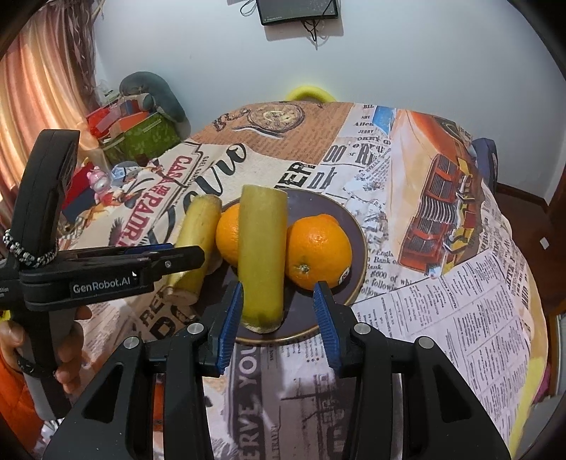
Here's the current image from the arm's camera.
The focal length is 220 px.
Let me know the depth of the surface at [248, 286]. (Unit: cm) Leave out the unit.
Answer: 15.8
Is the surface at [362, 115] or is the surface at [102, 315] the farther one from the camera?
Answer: surface at [362, 115]
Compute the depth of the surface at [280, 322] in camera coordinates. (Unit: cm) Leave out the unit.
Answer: 16.6
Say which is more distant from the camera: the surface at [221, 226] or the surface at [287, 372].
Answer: surface at [221, 226]
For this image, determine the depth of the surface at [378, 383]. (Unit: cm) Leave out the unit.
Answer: 4.7
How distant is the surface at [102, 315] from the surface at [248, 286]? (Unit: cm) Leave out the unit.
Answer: 21.3
